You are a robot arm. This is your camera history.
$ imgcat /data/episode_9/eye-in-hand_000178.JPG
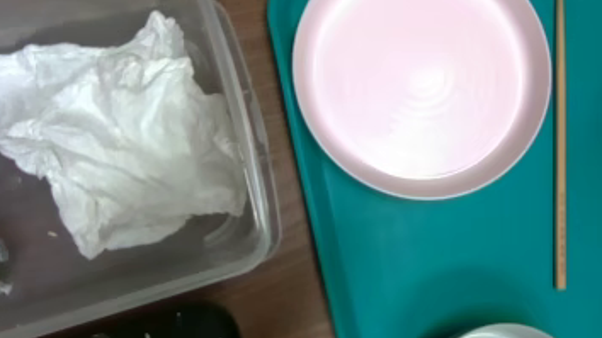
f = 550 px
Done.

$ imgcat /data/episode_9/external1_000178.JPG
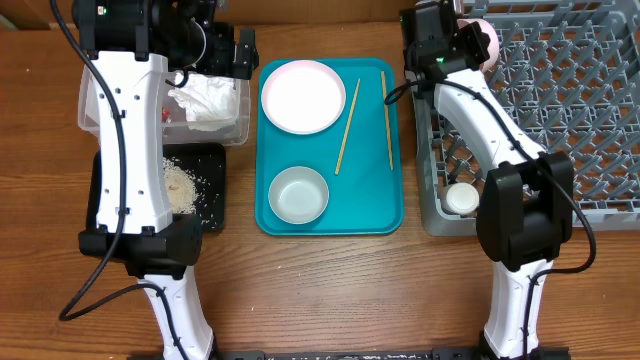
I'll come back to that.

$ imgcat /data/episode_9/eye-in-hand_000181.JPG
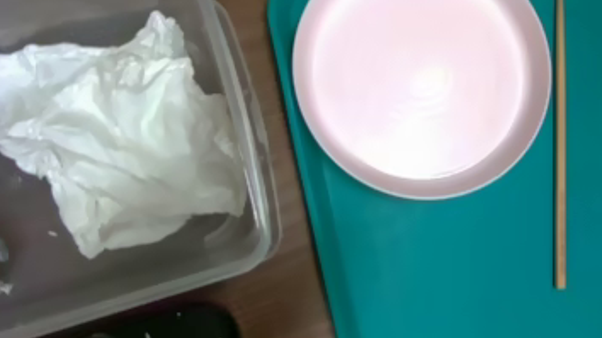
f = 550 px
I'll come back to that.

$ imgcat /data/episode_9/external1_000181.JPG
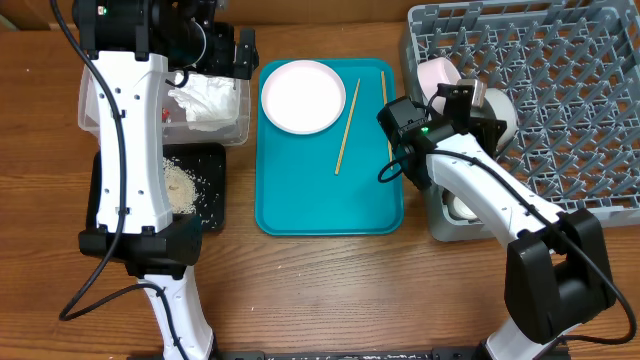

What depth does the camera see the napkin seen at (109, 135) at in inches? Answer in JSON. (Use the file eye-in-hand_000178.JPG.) {"value_in": 14.3}
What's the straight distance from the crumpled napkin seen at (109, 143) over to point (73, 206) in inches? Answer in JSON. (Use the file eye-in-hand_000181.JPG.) {"value_in": 1.8}
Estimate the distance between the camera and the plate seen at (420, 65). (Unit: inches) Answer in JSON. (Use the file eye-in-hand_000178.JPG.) {"value_in": 15.7}
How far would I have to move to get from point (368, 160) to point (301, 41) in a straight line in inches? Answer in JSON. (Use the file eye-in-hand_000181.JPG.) {"value_in": 3.7}
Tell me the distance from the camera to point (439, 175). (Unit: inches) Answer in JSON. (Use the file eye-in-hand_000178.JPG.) {"value_in": 15.5}
